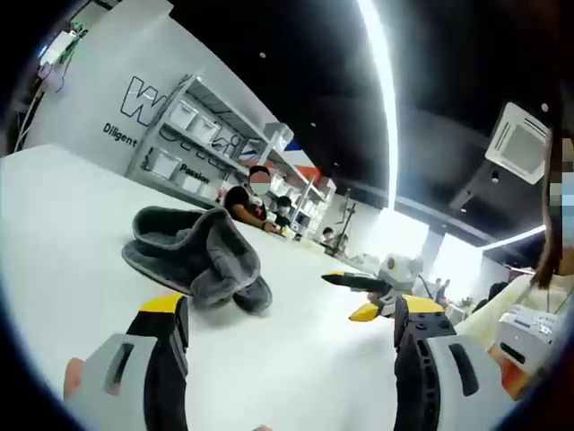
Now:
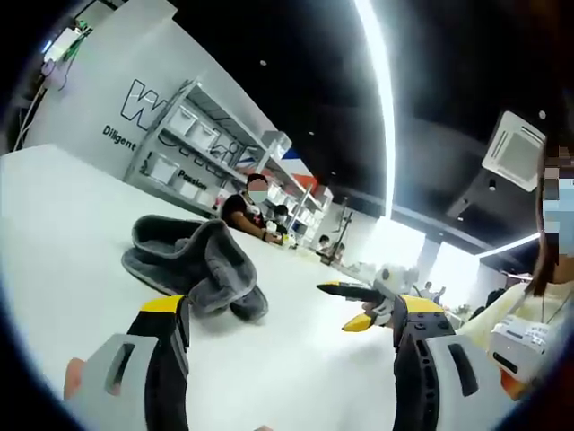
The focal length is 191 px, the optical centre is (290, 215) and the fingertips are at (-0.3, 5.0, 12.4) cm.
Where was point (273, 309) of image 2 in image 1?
[276, 300]
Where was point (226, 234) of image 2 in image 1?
[228, 223]
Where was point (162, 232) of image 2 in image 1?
[163, 223]
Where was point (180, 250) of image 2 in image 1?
[181, 241]
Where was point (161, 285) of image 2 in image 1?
[162, 278]
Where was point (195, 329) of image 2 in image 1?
[195, 322]
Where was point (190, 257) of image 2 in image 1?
[191, 247]
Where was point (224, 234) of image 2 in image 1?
[227, 224]
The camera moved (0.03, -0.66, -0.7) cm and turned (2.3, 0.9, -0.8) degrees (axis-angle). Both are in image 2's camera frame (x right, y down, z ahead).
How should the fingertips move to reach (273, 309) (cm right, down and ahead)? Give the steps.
Match in image 1: (276, 300)
Lens distortion: small
Corrected for the turn = (276, 300) rotated by (-2.3, -0.9, 0.8) degrees = (271, 309)
Shift in x = 271 - 273 = -2 px, too small to triangulate
Depth ~ 34.3 cm
Right of the camera ~ -3.4 cm
Down from the camera ~ 18.5 cm
From the fingertips = (right, down, depth) - fingertips = (-3.4, 18.5, 34.3) - (-0.3, 5.0, 12.4) = (-3.1, 13.5, 21.9) cm
Between the fingers? no
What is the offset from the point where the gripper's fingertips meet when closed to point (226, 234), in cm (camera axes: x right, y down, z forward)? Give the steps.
Match in image 1: (228, 223)
Lens distortion: small
Corrected for the turn = (228, 223) rotated by (-2.3, -0.9, 0.8) degrees = (224, 230)
Shift in y = 230 - 234 = -4 px, too small to triangulate
Depth ~ 25.7 cm
Right of the camera ~ -9.0 cm
Down from the camera ~ 2.7 cm
From the fingertips = (right, down, depth) - fingertips = (-9.0, 2.7, 25.7) - (-0.3, 5.0, 12.4) = (-8.7, -2.3, 13.3) cm
Between the fingers? no
